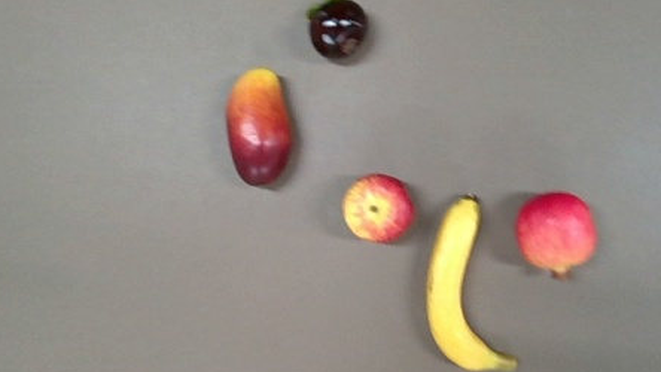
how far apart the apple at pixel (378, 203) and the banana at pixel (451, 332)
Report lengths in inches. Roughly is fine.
Approximately 6 inches
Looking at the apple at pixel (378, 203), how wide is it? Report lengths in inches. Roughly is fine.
Approximately 3 inches
